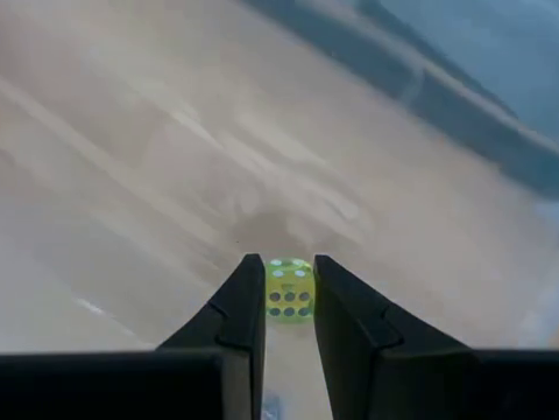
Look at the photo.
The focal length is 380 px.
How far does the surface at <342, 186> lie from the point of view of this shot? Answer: 270 millimeters.
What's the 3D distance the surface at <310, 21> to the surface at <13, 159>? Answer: 237 millimeters.
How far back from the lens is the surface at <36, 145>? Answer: 262 millimeters.
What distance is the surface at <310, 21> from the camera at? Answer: 271 millimeters.
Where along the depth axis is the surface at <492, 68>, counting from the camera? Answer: 275 millimeters.
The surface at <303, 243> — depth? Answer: 267 millimeters.
